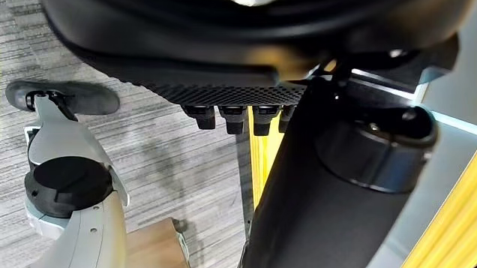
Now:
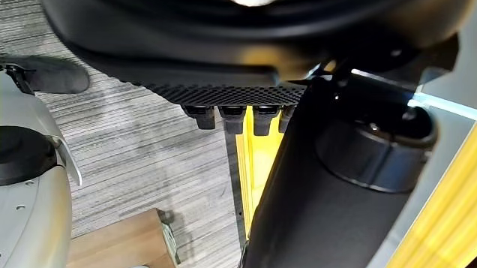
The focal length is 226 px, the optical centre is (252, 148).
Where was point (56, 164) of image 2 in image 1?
[113, 189]
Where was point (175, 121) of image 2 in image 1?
[192, 136]
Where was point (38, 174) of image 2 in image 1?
[101, 199]
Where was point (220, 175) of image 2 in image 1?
[231, 185]
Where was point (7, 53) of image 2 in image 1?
[47, 79]
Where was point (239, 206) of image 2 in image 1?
[248, 215]
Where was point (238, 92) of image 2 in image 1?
on the gripper
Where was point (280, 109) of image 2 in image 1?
on the gripper
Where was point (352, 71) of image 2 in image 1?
on the gripper
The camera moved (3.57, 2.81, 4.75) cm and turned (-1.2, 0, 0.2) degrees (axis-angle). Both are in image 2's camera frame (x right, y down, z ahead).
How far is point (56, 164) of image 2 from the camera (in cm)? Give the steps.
Same point in image 1: (113, 189)
Lens distortion: small
Without the rotation = (113, 189) rotated by (1.2, 0, -0.2) degrees = (114, 185)
Disparity in x = 114 - 56 = 58 px
Pixels from centre = 114 - 252 = -138 px
Depth = (focal length × move right - pixels from centre × move ahead) / disparity = (226 × 3.57 - (-138) × 4.75) / 58 = (806.82 - (-655.5)) / 58 = 1462.32 / 58 = 25.2 cm
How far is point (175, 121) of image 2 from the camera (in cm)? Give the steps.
Same point in image 1: (192, 136)
Lens distortion: small
Without the rotation = (192, 136) rotated by (1.2, 0, -0.2) degrees = (192, 131)
Disparity in x = 192 - 175 = 17 px
Pixels from centre = 192 - 252 = -60 px
Depth = (focal length × move right - pixels from centre × move ahead) / disparity = (226 × 3.57 - (-60) × 4.75) / 17 = (806.82 - (-285)) / 17 = 1091.82 / 17 = 64.2 cm
